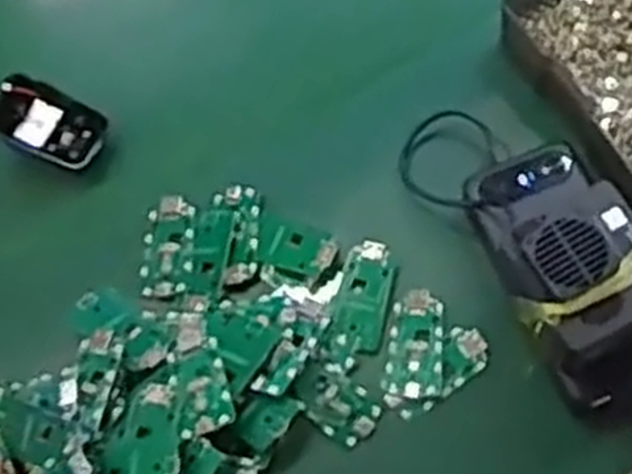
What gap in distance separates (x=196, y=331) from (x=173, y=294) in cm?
3.4

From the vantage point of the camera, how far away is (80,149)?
2.291 ft

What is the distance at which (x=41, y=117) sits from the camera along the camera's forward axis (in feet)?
2.288

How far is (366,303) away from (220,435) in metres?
0.113

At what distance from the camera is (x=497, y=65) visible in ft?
2.317

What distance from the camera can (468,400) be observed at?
587mm

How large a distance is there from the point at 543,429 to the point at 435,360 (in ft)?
0.242

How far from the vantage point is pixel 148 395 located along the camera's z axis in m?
0.594

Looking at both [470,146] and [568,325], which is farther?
[470,146]

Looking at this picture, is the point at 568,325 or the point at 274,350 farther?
the point at 274,350

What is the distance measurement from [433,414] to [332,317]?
0.081 m

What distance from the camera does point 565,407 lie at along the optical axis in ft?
1.867

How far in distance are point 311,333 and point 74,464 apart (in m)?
0.142

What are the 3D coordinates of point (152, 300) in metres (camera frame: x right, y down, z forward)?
(-0.095, 0.038, 0.638)

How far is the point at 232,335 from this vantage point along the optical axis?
60.5 cm

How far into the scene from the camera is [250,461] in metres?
0.579

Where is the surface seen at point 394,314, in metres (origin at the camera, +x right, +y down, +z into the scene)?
(0.047, 0.045, 0.614)

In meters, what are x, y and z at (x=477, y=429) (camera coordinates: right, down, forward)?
(0.091, 0.108, 0.580)

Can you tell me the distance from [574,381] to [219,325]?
0.671ft

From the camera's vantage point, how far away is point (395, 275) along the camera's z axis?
62.4 cm
